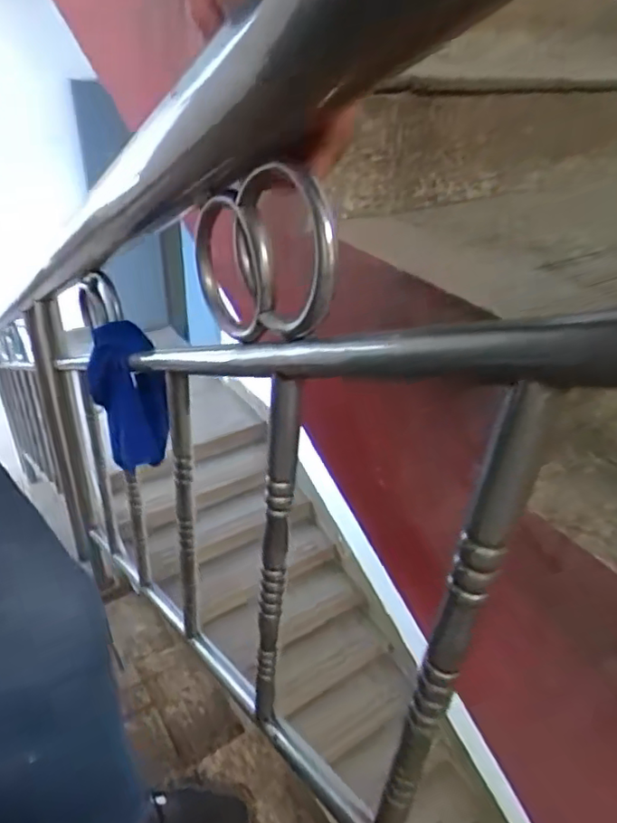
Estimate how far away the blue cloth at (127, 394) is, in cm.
77.9
